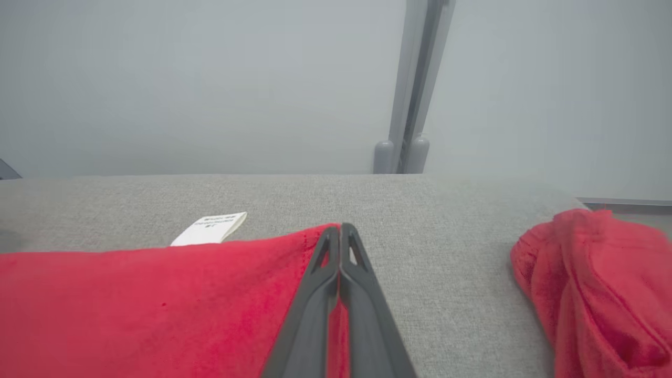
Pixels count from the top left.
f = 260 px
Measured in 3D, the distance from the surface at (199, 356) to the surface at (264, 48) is 45.0 centimeters.
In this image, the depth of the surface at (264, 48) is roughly 42.3 centimeters.
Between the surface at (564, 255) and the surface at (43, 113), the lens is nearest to the surface at (564, 255).
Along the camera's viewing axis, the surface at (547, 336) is 16.3 centimeters out.
